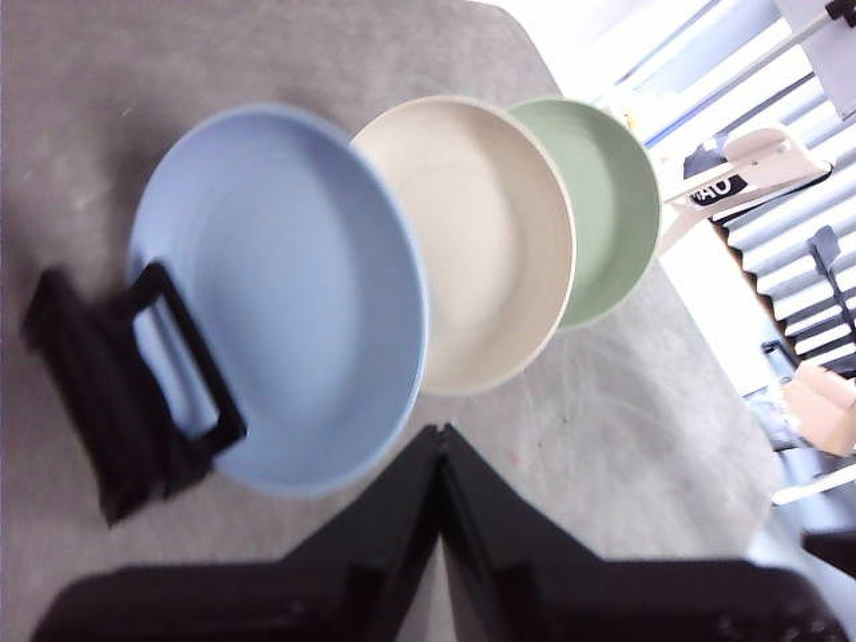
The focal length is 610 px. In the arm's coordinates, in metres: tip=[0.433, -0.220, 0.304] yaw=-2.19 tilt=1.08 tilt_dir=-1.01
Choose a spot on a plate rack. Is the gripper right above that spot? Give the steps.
Plate rack: at (122, 393)
Going straight down, the gripper lands at: (123, 631)
Offset right in the picture ≈ -0.038 m
Offset up in the picture ≈ 0.112 m
Picture right, in the arm's axes = (cos(yaw), sin(yaw)) = (cos(-2.19), sin(-2.19)) = (-0.580, -0.814)
Picture up, in the arm's axes = (-sin(yaw), cos(yaw)) = (0.814, -0.580)
Move = offset right × picture right + offset up × picture up = -0.038 × (-0.580, -0.814) + 0.112 × (0.814, -0.580) = (0.113, -0.034) m
Target = tip + move = (0.433, -0.220) + (0.113, -0.034) = (0.546, -0.254) m
Length of the move = √(0.113² + (-0.034)²) = 0.118 m
Lined up (within 0.02 m)? 0.118 ≥ 0.02, so no
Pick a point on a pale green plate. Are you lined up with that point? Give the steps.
Pale green plate: at (609, 201)
Going straight down, the gripper lands at: (123, 631)
Offset right in the picture ≈ 0.265 m
Offset up in the picture ≈ 0.328 m
Picture right, in the arm's axes = (cos(yaw), sin(yaw)) = (cos(-2.19), sin(-2.19)) = (-0.580, -0.814)
Picture up, in the arm's axes = (-sin(yaw), cos(yaw)) = (0.814, -0.580)
Move = offset right × picture right + offset up × picture up = 0.265 × (-0.580, -0.814) + 0.328 × (0.814, -0.580) = (0.113, -0.406) m
Target = tip + move = (0.433, -0.220) + (0.113, -0.406) = (0.546, -0.626) m
Length of the move = √(0.113² + (-0.406)²) = 0.421 m
Lined up (within 0.02 m)? 0.421 ≥ 0.02, so no
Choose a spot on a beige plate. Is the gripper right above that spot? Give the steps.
Beige plate: at (502, 268)
Going straight down, the gripper lands at: (123, 631)
Offset right in the picture ≈ 0.155 m
Offset up in the picture ≈ 0.218 m
Picture right, in the arm's axes = (cos(yaw), sin(yaw)) = (cos(-2.19), sin(-2.19)) = (-0.580, -0.814)
Picture up, in the arm's axes = (-sin(yaw), cos(yaw)) = (0.814, -0.580)
Move = offset right × picture right + offset up × picture up = 0.155 × (-0.580, -0.814) + 0.218 × (0.814, -0.580) = (0.088, -0.253) m
Target = tip + move = (0.433, -0.220) + (0.088, -0.253) = (0.521, -0.473) m
Length of the move = √(0.088² + (-0.253)²) = 0.268 m
Lined up (within 0.02 m)? 0.268 ≥ 0.02, so no
